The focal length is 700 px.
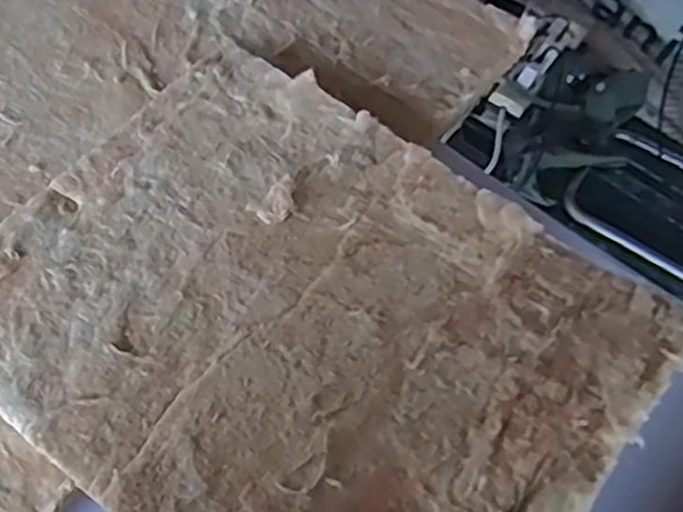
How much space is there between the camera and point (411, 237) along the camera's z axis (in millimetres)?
590

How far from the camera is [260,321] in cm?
53.6

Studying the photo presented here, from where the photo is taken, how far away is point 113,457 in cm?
47.0

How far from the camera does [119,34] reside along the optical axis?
67.4 cm

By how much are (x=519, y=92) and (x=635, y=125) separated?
0.223 metres

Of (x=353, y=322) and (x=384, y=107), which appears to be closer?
(x=353, y=322)

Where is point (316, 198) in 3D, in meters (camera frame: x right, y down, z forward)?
(-0.024, -0.046, 0.594)

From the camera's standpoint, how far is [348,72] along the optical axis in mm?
695

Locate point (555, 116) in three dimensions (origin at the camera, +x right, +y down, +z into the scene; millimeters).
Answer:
(333, -222, 1262)

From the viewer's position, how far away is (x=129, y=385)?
49.4 cm

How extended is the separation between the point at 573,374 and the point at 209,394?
0.259 metres

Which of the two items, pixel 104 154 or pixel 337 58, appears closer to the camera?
pixel 104 154

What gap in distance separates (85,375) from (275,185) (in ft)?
0.714

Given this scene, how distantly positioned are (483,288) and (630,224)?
29.93 inches

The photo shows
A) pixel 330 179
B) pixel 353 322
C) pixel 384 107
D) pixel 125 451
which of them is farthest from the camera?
pixel 384 107

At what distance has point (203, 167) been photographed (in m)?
0.587

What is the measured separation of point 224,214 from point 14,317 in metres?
0.187

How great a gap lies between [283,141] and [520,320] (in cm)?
23.9

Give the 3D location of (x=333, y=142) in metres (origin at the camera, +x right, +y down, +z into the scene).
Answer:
(-0.011, -0.095, 0.616)

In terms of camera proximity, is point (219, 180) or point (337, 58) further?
point (337, 58)

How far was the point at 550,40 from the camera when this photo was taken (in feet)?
4.099

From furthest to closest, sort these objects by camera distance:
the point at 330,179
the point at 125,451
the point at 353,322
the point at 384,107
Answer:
the point at 384,107 → the point at 330,179 → the point at 353,322 → the point at 125,451

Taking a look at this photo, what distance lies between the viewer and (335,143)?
2.021 ft
